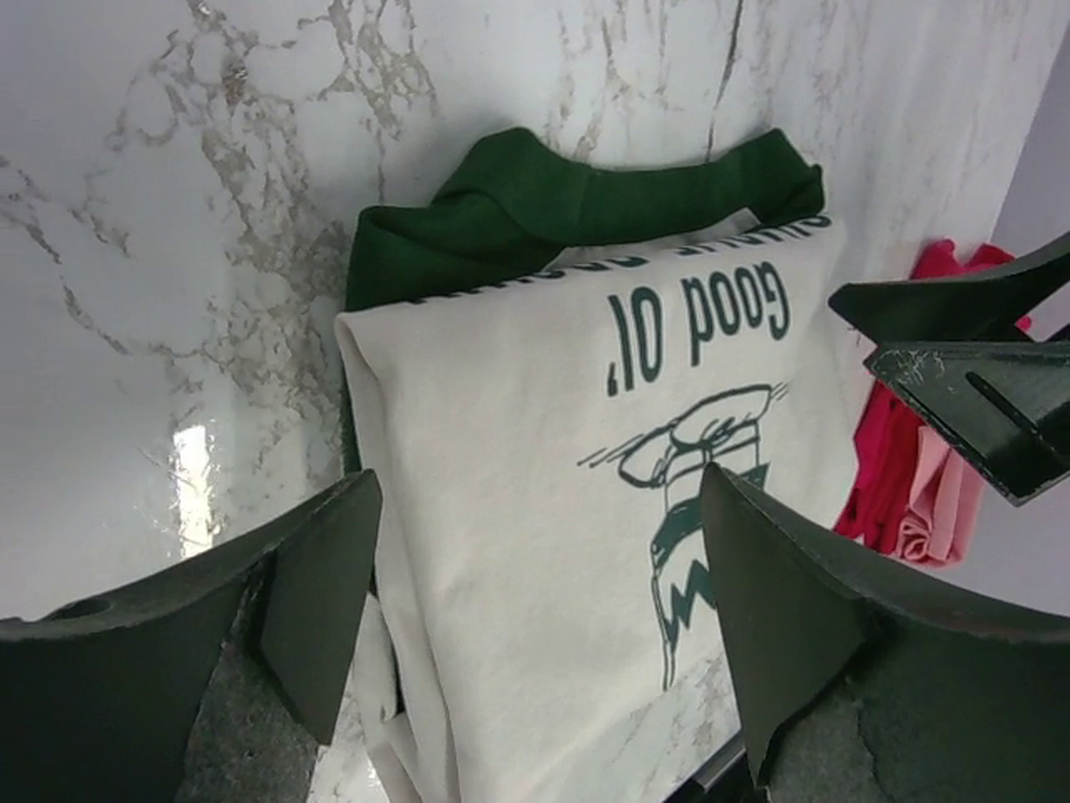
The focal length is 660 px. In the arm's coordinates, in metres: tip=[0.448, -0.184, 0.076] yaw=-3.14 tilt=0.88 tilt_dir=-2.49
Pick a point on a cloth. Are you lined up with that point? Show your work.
Cloth: at (544, 414)
Going straight down, the gripper lands at: (461, 447)
Offset right in the picture ≈ 0.027 m
Offset up in the picture ≈ 0.002 m
Picture right, in the arm's axes = (cos(yaw), sin(yaw)) = (cos(-3.14), sin(-3.14)) = (-1.000, -0.002)
Picture up, in the arm's axes = (-sin(yaw), cos(yaw)) = (0.002, -1.000)
Move = offset right · picture right + offset up · picture up = 0.027 · (-1.000, -0.002) + 0.002 · (0.002, -1.000) = (-0.027, -0.002) m
Goal = tip + move = (0.448, -0.184) + (-0.027, -0.002) = (0.421, -0.186) m
Distance to move = √((-0.027)² + (-0.002)²) = 0.027 m
Lined up (within 0.02 m)? 0.027 ≥ 0.02, so no
